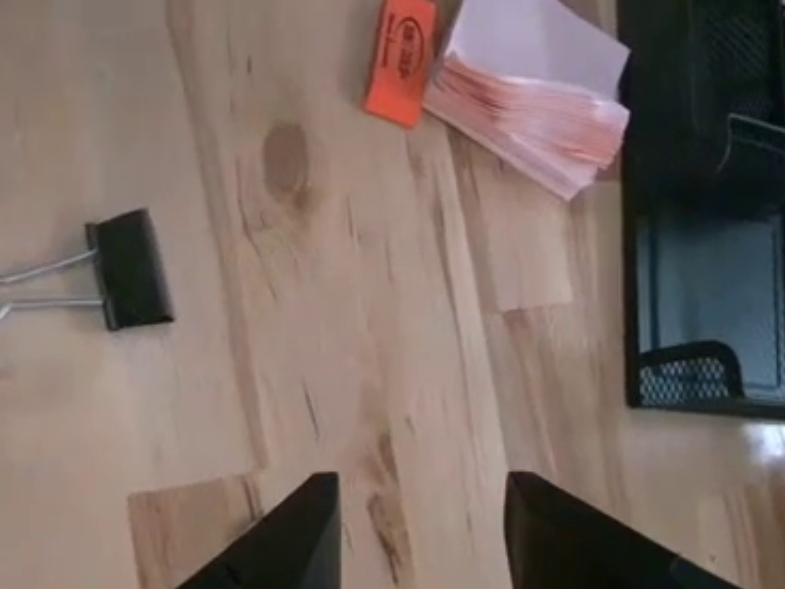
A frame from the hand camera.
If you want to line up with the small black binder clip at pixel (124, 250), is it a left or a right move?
Left, that's it.
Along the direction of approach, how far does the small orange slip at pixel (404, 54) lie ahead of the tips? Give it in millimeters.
That'd be 176 mm.
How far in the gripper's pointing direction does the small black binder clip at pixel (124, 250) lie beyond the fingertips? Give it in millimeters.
That'd be 106 mm.
